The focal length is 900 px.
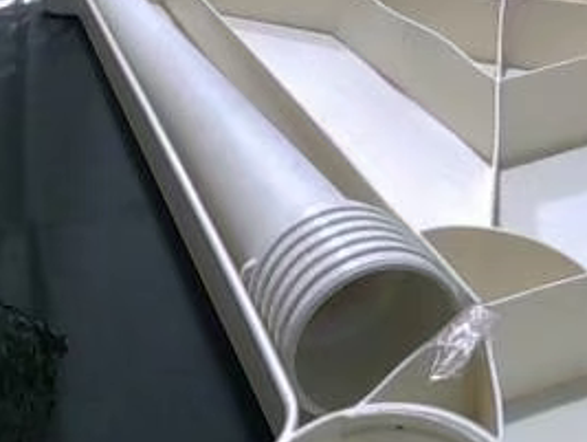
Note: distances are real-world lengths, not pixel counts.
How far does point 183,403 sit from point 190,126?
0.111 meters

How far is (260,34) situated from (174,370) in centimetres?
27.6

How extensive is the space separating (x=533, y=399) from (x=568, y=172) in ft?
0.427

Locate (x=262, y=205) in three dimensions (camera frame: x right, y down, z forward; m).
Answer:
(-0.008, -0.004, 0.240)

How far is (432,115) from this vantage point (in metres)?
0.363

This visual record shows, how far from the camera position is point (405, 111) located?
0.371 metres

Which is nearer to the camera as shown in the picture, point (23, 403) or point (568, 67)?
point (23, 403)

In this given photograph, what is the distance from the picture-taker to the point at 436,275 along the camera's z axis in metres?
0.195

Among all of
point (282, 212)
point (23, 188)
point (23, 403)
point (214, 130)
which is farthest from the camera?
point (23, 188)

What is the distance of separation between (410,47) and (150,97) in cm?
11.4

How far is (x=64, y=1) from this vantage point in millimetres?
554

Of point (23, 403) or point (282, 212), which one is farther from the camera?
point (282, 212)

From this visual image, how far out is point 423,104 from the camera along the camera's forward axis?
0.372 meters

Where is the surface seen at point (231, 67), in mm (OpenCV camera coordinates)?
(-26, -67, 389)

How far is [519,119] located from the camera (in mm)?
321

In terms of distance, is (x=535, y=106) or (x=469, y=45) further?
(x=469, y=45)

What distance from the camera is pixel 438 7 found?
416 millimetres

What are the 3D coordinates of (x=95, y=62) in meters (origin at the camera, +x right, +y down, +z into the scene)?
(-0.105, -0.084, 0.474)

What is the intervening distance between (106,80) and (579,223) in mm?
255

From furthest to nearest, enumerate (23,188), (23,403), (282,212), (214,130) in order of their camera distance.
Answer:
(23,188), (214,130), (282,212), (23,403)

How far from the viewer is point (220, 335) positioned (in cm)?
25.6

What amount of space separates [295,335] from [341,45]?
0.280 meters

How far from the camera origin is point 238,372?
0.787 feet
